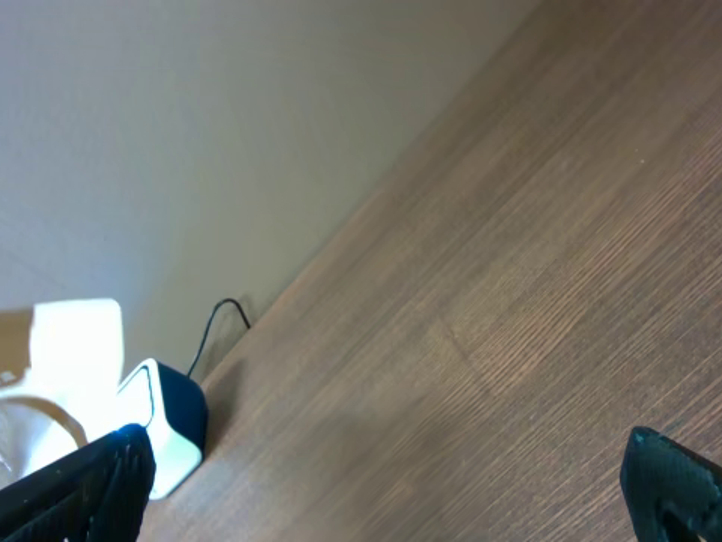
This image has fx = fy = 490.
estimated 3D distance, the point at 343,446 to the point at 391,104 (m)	0.407
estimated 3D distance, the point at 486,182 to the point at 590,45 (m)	0.162
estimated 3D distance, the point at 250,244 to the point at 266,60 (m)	0.215
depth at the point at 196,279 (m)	0.618
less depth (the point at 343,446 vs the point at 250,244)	point at 343,446
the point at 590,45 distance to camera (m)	0.431
